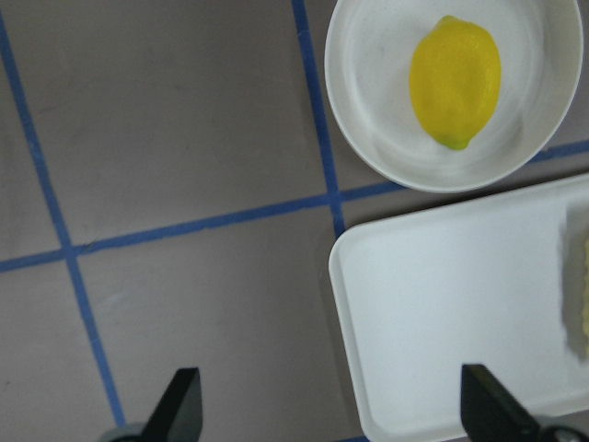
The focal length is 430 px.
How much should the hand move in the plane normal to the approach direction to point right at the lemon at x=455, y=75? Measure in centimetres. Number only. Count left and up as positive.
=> -10, 14
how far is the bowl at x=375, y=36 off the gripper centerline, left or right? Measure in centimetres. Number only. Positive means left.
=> -5
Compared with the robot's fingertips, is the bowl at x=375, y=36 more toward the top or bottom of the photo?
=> top
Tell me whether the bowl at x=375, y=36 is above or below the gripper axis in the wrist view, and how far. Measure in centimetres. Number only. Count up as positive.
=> 18
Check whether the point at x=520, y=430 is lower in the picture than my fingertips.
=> yes
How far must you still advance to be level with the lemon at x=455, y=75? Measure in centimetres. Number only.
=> 15
